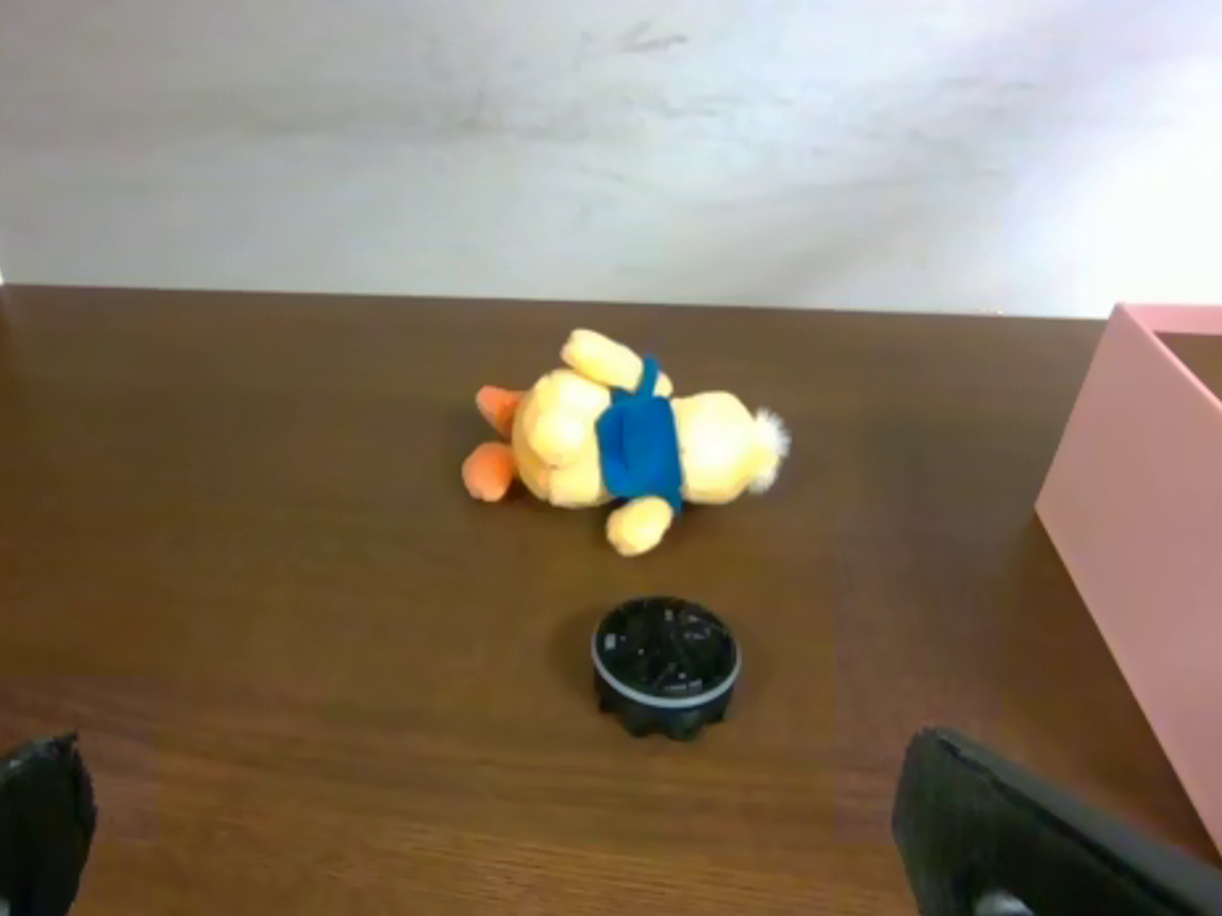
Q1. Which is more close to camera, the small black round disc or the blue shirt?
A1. the small black round disc

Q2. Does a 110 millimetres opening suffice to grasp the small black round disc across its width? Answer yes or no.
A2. yes

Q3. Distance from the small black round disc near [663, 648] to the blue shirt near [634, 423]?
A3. 108 millimetres

